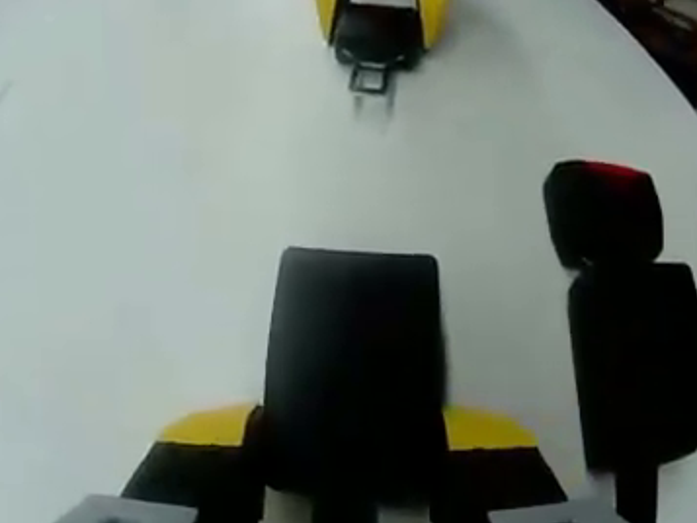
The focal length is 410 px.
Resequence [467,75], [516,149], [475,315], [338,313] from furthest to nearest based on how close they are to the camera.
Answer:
[467,75], [516,149], [475,315], [338,313]

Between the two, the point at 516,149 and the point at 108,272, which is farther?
the point at 516,149

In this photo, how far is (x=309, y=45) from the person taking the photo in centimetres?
24.0

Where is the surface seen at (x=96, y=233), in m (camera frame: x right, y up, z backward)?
(-0.113, 0.010, -0.161)

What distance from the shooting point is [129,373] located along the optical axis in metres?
0.131

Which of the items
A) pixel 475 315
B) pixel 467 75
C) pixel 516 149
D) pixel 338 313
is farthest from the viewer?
pixel 467 75

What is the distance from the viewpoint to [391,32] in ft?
0.706

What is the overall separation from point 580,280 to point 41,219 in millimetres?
241

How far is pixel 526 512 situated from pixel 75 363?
6.00 inches

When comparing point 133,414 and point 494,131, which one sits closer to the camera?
point 133,414

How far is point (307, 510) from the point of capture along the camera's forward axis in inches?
4.48

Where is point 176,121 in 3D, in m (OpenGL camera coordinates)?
(-0.092, 0.073, -0.199)

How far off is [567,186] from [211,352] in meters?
0.152

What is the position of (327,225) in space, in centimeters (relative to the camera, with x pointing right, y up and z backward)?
(-0.9, 1.5, -16.8)

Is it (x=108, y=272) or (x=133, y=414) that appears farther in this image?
(x=108, y=272)

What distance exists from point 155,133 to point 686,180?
0.314 metres

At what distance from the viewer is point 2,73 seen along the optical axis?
242 mm

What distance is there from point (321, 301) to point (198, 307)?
58 millimetres

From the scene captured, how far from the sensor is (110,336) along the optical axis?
138mm

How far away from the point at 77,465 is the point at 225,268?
9.7 centimetres

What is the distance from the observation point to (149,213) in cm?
16.7

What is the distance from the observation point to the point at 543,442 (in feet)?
0.404

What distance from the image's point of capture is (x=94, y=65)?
0.770 feet
